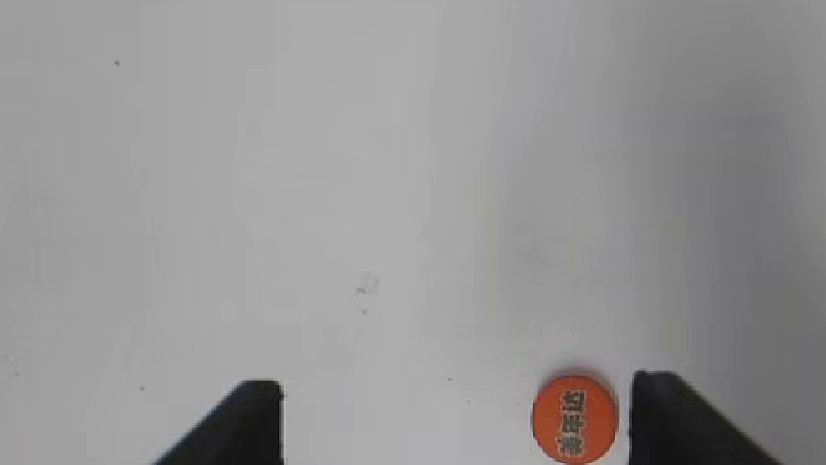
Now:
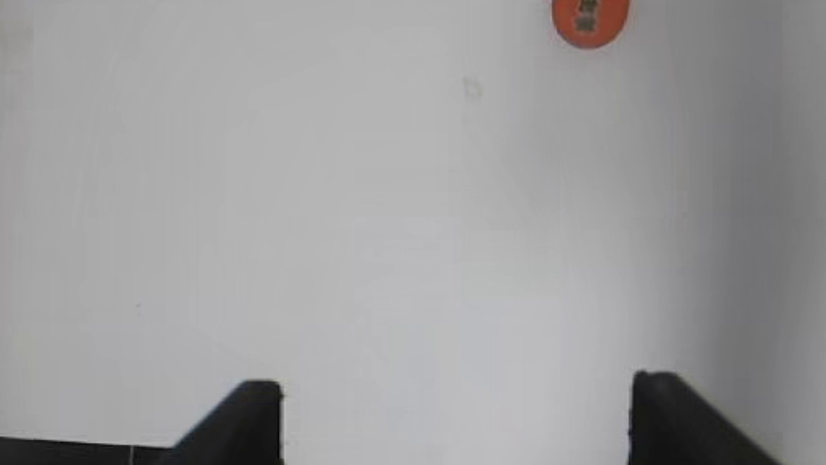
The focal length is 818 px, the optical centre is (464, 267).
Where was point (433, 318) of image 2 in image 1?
out of view
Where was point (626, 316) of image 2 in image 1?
out of view
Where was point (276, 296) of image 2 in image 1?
out of view
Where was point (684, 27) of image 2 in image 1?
hidden
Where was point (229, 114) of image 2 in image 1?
out of view
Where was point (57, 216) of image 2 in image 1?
out of view
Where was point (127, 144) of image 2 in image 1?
out of view
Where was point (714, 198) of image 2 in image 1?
out of view
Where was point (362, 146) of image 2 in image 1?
out of view
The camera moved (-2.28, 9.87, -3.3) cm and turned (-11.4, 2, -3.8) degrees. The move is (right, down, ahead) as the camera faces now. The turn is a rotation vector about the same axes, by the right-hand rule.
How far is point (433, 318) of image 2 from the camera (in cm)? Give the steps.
Same point in image 1: out of view, so can't triangulate
Depth: about 35.1 cm
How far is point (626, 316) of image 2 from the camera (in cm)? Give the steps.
Same point in image 1: out of view, so can't triangulate
Depth: about 33.6 cm
